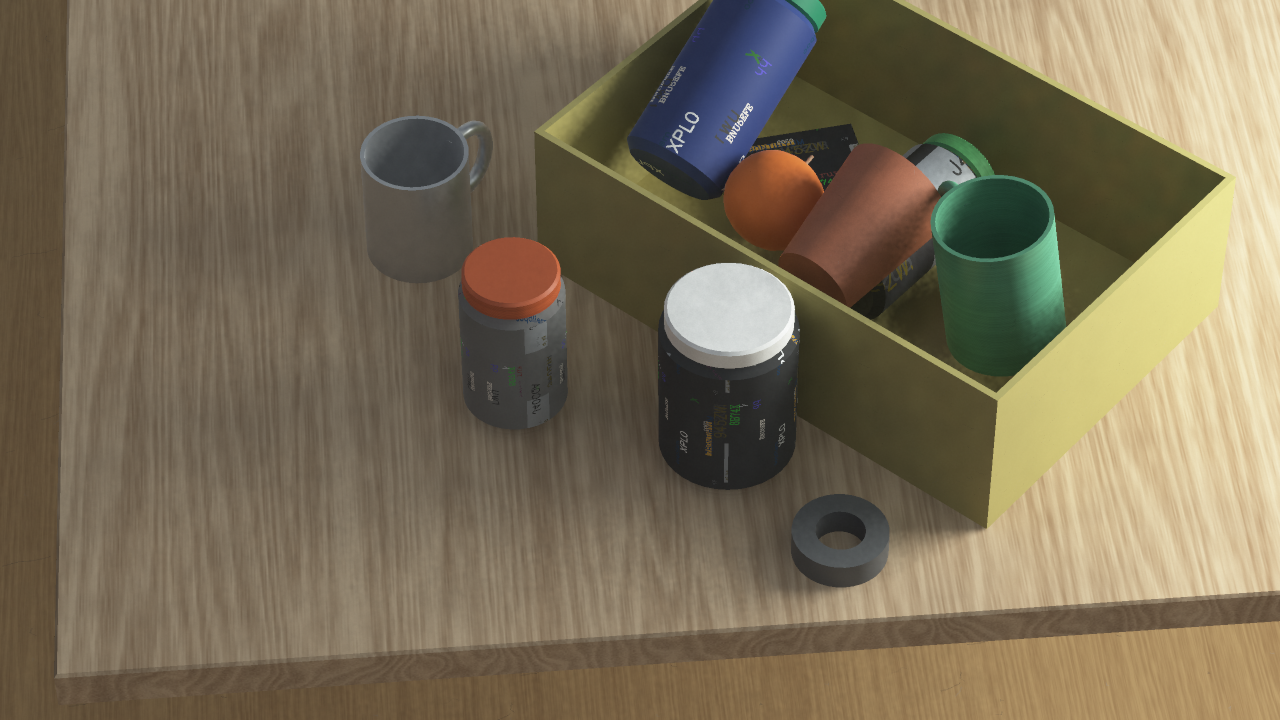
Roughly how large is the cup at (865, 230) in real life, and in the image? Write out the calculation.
Physical span ~ 10.2 cm
Endpoints: (824, 292), (912, 163)
Span in the image = sqrt((912 - 824)**2 + (292 - 163)**2) = 156 px
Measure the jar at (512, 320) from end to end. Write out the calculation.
Physical span ~ 12.8 cm
Endpoints: (510, 237), (515, 428)
Span in the image = sqrt((515 - 510)**2 + (428 - 237)**2) = 191 px
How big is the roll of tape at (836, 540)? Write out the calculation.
Physical span ~ 6.1 cm
Endpoints: (791, 540), (888, 540)
Span in the image = 888 - 791 = 97 px
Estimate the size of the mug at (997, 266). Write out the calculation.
Physical span ~ 12.9 cm
Endpoints: (987, 176), (1009, 375)
Span in the image = sqrt((1009 - 987)**2 + (375 - 176)**2) = 200 px
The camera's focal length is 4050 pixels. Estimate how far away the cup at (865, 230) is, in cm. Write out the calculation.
Distance from the camera = focal length * physical span / span in the image = 4050 * 10.2 / 156 = 264.8 cm
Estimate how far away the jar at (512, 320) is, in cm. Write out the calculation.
Distance from the camera = focal length * physical span / span in the image = 4050 * 12.8 / 191 = 271.4 cm
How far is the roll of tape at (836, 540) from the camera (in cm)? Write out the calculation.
Distance from the camera = focal length * physical span / span in the image = 4050 * 6.1 / 97 = 254.7 cm
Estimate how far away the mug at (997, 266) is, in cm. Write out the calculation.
Distance from the camera = focal length * physical span / span in the image = 4050 * 12.9 / 200 = 261.2 cm
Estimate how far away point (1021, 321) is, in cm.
257.4
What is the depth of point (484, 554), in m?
2.58
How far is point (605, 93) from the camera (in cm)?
271.1
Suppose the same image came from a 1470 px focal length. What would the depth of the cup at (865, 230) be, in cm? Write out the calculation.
Distance from the camera = focal length * physical span / span in the image = 1470 * 10.2 / 156 = 96.1 cm
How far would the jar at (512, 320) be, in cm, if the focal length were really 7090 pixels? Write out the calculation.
Distance from the camera = focal length * physical span / span in the image = 7090 * 12.8 / 191 = 475.1 cm
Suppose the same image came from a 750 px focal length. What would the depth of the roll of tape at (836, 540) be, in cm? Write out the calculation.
Distance from the camera = focal length * physical span / span in the image = 750 * 6.1 / 97 = 47.2 cm
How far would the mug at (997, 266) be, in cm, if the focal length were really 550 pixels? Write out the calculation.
Distance from the camera = focal length * physical span / span in the image = 550 * 12.9 / 200 = 35.5 cm
